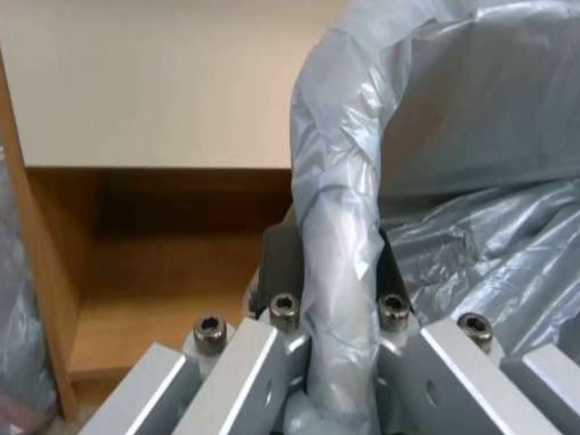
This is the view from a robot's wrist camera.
please estimate depth for point 257,217
A) 671 mm
B) 425 mm
A)
please estimate depth for point 233,261
A) 587 mm
B) 296 mm
A)
please estimate depth for point 33,20
A) 262 mm
B) 670 mm
C) 163 mm
D) 419 mm
A)
